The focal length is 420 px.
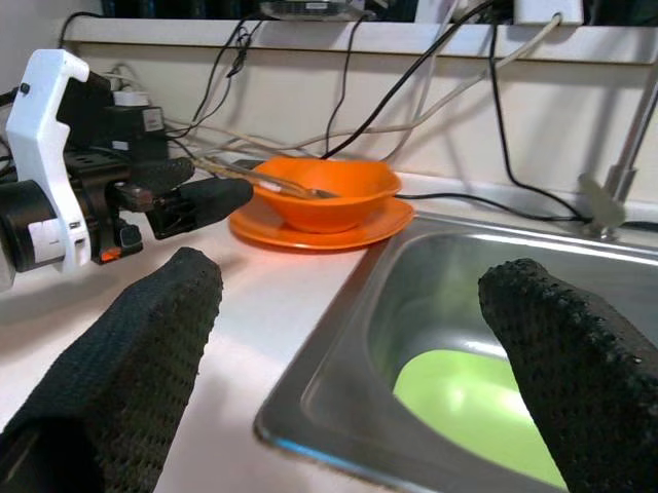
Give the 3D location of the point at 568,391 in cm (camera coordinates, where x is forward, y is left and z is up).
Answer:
(7.2, -4.2, -2.6)

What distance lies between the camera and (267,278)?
1.257ft

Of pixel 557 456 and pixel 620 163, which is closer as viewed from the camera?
pixel 557 456

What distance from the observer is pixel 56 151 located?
21.7 cm

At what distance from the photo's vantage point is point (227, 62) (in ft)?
2.165

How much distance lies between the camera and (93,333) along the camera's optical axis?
0.216ft

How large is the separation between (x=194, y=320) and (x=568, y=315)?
71mm

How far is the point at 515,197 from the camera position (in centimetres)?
57.7

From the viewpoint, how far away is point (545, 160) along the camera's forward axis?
55.6 cm

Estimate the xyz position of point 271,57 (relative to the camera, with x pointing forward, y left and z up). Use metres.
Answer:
(0.632, 0.089, 0.288)

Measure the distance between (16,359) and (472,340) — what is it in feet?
1.553

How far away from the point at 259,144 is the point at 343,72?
7.25 inches

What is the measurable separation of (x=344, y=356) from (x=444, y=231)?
0.279 metres

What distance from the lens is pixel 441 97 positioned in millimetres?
565

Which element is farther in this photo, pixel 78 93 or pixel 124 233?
pixel 124 233

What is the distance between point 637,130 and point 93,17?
84.5 centimetres

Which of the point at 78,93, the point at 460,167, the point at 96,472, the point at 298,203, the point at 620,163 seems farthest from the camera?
the point at 460,167

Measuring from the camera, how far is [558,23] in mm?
456

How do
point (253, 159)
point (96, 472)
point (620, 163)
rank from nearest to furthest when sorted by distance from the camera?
point (96, 472) < point (620, 163) < point (253, 159)

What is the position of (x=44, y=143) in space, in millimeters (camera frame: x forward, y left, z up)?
(212, 148, 52)

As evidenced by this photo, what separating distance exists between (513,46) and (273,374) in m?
0.467

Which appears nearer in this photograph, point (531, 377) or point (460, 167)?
point (531, 377)

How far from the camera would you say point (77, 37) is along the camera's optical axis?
2.386ft
